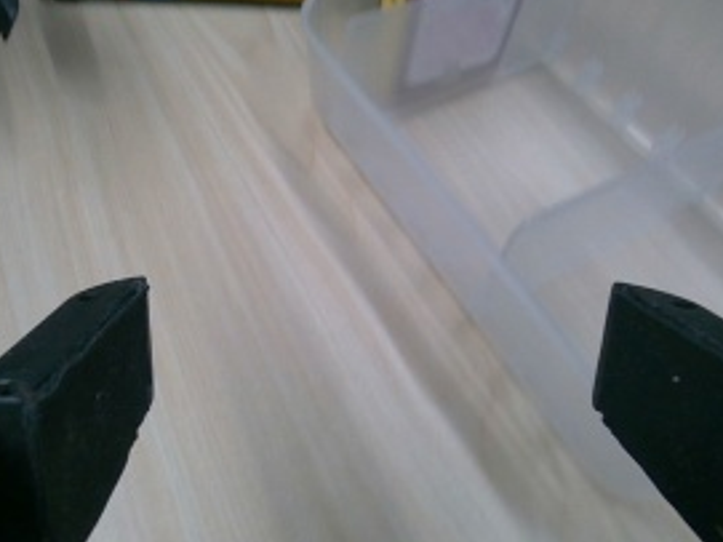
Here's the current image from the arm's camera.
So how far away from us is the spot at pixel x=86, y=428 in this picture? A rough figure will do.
3 in

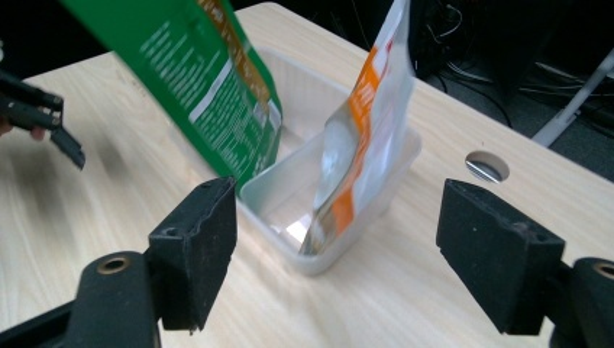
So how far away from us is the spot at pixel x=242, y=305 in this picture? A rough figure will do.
11 in

